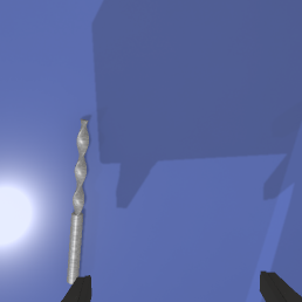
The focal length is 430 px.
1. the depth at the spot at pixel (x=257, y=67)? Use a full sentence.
The photo places the spot at pixel (x=257, y=67) at a depth of 6.5 inches.
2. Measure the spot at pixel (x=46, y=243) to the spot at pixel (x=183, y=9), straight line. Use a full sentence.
The vector from the spot at pixel (x=46, y=243) to the spot at pixel (x=183, y=9) has a length of 4.1 inches.
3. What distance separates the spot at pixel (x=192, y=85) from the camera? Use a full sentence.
From the viewpoint of this photo, the spot at pixel (x=192, y=85) is 6.4 inches away.
